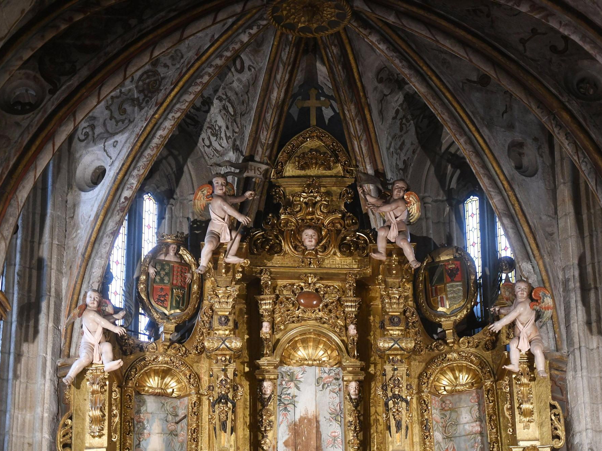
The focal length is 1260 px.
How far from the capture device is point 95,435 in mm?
18049

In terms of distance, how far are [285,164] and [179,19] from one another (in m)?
3.42

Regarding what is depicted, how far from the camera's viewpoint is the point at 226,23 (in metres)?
19.2

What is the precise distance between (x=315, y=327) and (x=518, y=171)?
399 cm

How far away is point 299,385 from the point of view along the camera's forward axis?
19.4 meters

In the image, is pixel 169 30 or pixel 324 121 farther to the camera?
pixel 324 121

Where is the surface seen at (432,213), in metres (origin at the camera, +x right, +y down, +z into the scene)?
(2.23, -0.20, 21.38)

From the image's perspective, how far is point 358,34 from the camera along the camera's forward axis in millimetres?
19682

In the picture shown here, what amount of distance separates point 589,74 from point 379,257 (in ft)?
14.1

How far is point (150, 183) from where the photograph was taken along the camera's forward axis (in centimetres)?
2150

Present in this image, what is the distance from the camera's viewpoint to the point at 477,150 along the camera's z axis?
1967cm

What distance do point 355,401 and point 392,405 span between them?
0.57m

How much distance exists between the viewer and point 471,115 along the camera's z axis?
19422mm

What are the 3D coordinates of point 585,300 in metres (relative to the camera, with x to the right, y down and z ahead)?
(4.20, 1.11, 18.54)

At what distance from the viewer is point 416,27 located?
18.3 m

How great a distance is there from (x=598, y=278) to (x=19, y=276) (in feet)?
27.9

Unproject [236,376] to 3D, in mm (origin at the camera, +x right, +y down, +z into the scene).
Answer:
(-977, 2301, 19225)

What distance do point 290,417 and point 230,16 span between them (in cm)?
610

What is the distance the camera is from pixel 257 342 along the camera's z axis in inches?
778
